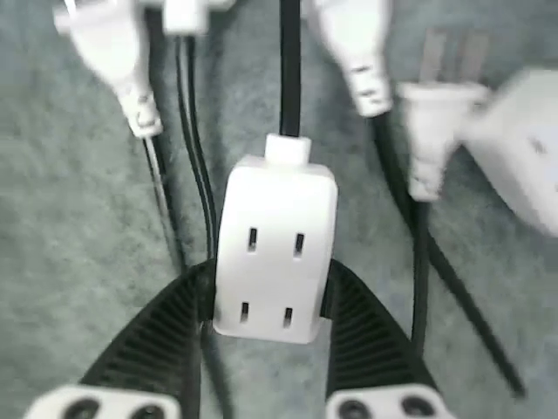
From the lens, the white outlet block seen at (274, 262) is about 113 mm away.
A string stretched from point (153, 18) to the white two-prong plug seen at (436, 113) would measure 101 mm.
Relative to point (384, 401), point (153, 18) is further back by 62 mm.
